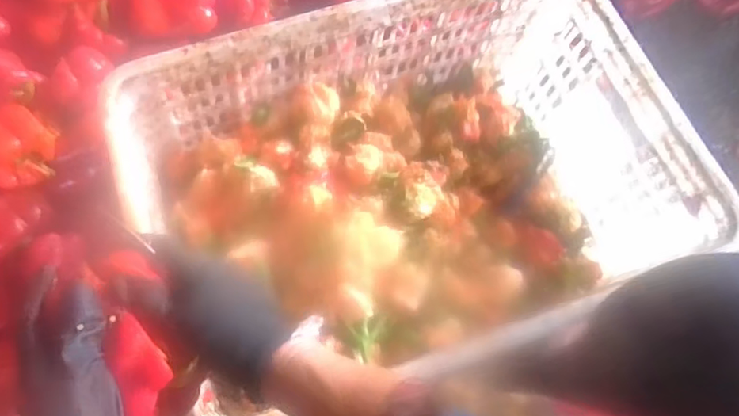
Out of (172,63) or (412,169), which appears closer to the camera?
(172,63)

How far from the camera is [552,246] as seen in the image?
26.82 inches

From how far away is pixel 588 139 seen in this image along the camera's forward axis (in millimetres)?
674

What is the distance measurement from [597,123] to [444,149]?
0.552 feet

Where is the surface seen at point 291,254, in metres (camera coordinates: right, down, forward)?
(-0.082, 0.048, 0.574)

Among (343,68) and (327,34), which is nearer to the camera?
(327,34)

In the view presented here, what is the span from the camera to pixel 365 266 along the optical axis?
0.554 metres

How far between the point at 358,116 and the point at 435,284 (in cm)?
20.8

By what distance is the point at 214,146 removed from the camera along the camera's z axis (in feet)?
2.099

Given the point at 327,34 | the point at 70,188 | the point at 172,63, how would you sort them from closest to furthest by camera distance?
the point at 172,63 < the point at 327,34 < the point at 70,188

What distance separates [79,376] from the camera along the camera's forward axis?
32.5cm

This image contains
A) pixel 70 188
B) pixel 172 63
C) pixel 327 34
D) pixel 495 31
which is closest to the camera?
pixel 172 63

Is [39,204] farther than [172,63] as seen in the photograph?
Yes

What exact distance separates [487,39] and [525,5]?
6.1cm

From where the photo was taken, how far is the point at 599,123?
25.58 inches

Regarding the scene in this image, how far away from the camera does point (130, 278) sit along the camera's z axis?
37.3cm

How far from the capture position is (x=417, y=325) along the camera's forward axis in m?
0.598

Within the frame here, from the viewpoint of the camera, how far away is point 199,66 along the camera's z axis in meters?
0.534

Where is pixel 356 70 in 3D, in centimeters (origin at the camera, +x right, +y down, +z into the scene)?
(-1.7, -16.3, 65.5)

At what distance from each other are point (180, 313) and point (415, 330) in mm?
288

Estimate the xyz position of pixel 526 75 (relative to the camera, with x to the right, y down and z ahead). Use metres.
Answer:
(0.198, -0.171, 0.738)

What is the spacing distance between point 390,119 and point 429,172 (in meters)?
0.084

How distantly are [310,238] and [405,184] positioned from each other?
12.8 centimetres
